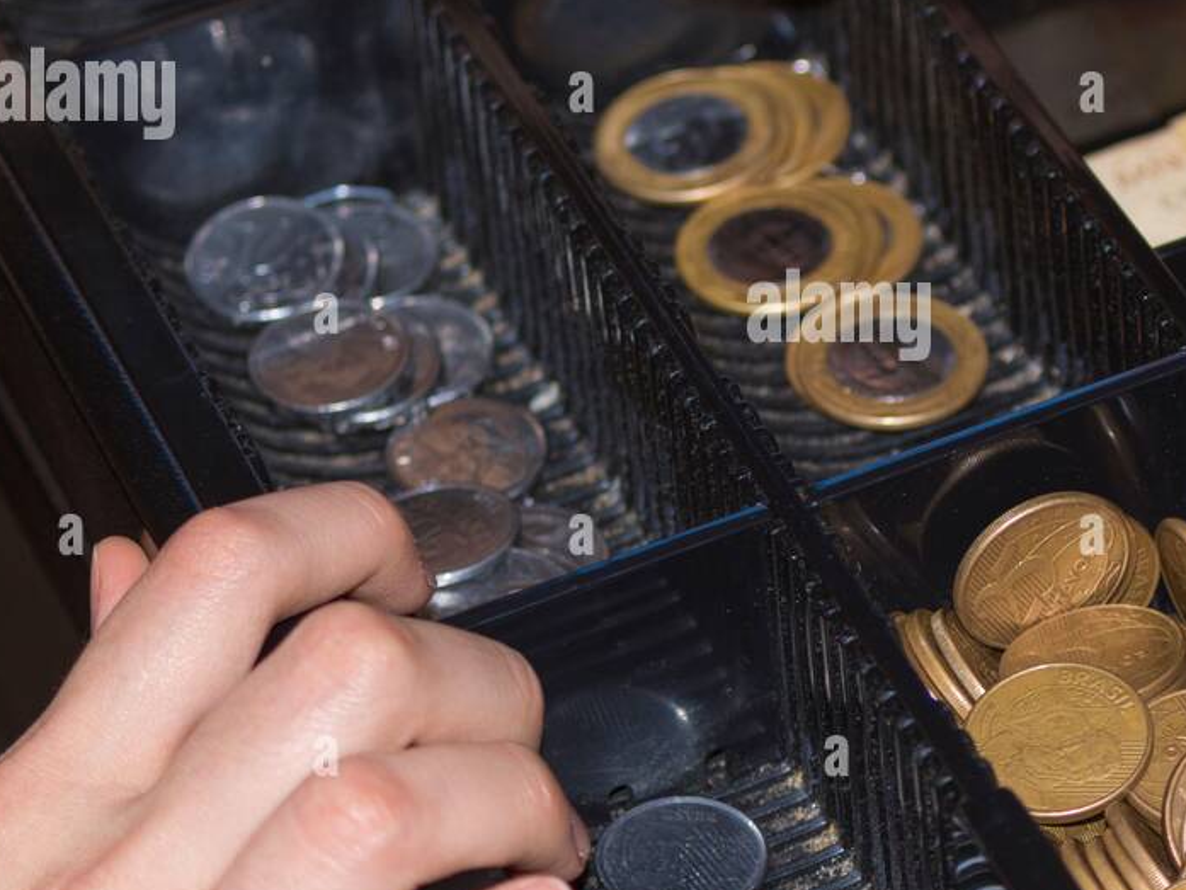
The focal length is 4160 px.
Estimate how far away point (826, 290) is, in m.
0.619
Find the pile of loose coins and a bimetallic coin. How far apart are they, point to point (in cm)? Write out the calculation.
Pile of loose coins: at (1171, 739), depth ≈ 54.1 cm
Bimetallic coin: at (892, 366), depth ≈ 61.0 cm
Offset across the image ≈ 6.0 cm
Depth offset = 61.0 - 54.1 = 6.9 cm
Total distance = sqrt(offset across the image^2 + depth offset^2) = sqrt(6.0^2 + 6.9^2) = 9.1 cm
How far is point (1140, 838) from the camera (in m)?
0.544
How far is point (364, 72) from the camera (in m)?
0.631
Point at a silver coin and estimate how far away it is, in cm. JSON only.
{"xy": [683, 860], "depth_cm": 54.2}
